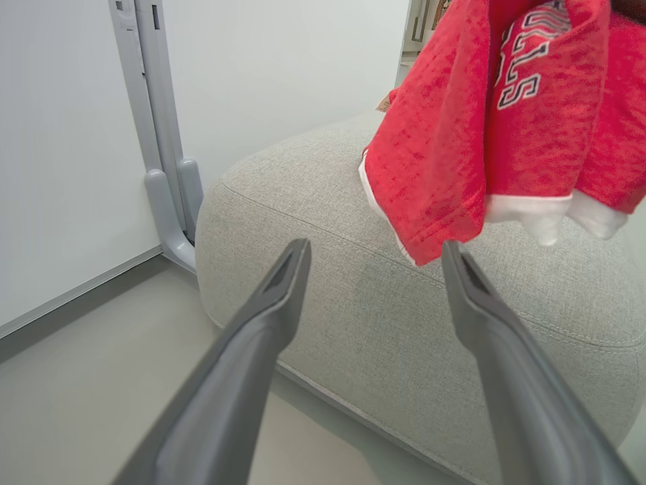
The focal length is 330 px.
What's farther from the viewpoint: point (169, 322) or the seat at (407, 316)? Point (169, 322)
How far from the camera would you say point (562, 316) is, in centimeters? Around 26.0 cm
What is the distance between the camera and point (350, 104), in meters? Around 1.083 m
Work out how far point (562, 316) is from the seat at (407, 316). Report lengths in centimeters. Around 13.5 cm
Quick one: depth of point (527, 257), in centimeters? Around 29.5 cm
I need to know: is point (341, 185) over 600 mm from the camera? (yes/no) No
